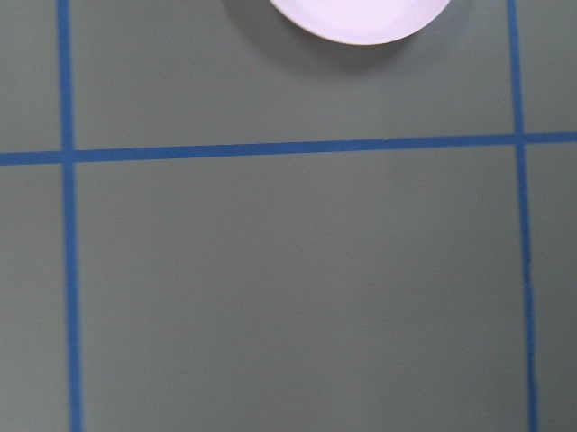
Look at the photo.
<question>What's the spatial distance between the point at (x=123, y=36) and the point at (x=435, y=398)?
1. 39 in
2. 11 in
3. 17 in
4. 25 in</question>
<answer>3</answer>
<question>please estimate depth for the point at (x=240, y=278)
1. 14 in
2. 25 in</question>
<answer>1</answer>
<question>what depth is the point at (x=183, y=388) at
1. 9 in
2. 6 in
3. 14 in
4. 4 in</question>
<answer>3</answer>
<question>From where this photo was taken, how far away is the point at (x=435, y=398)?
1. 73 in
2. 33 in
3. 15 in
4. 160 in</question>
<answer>3</answer>
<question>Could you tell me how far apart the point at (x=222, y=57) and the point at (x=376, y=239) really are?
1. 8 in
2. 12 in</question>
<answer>1</answer>
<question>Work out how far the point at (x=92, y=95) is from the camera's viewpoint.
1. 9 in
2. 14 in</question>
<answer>2</answer>
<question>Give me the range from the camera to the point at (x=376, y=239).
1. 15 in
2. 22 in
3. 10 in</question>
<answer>1</answer>
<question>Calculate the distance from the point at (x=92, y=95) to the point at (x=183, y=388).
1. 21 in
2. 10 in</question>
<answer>2</answer>
